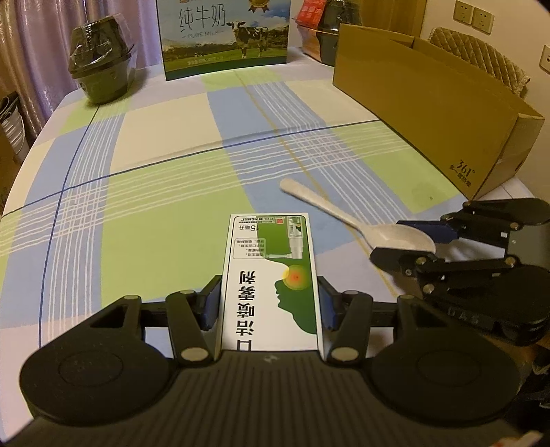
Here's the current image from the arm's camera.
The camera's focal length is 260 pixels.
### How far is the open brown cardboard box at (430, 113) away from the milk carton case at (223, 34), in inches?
16.0 inches.

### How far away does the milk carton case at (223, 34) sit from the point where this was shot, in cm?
41.0 centimeters.

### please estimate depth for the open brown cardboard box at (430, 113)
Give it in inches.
10.3 inches.

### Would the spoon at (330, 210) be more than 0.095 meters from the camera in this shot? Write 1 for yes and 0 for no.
1

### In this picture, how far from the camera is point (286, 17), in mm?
419 millimeters.

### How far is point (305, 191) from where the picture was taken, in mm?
241 millimeters.

